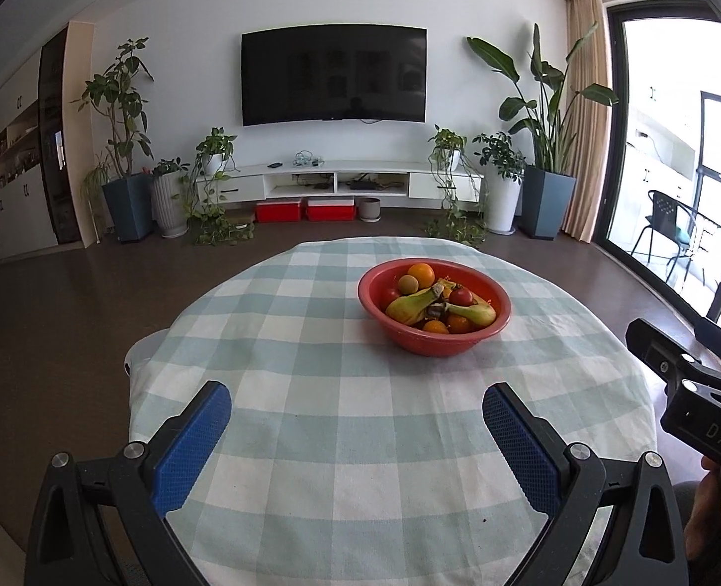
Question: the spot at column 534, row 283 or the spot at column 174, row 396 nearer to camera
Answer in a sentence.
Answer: Out of the spot at column 534, row 283 and the spot at column 174, row 396, closest to the camera is the spot at column 174, row 396.

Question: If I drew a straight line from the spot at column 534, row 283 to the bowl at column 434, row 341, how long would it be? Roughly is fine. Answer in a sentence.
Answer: As the crow flies, the spot at column 534, row 283 to the bowl at column 434, row 341 is 1 ft.

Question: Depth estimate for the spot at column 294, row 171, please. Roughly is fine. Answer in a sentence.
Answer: The spot at column 294, row 171 is at a depth of 6 ft.

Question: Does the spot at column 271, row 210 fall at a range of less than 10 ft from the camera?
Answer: Yes

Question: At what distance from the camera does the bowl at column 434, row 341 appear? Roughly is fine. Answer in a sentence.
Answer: From the look of it, the bowl at column 434, row 341 is 1 ft from the camera.

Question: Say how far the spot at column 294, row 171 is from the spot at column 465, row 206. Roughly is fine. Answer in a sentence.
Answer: The distance separating the spot at column 294, row 171 and the spot at column 465, row 206 is roughly 4 ft.

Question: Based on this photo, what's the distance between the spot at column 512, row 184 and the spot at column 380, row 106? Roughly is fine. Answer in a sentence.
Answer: The direct distance between the spot at column 512, row 184 and the spot at column 380, row 106 works out to 4 ft.

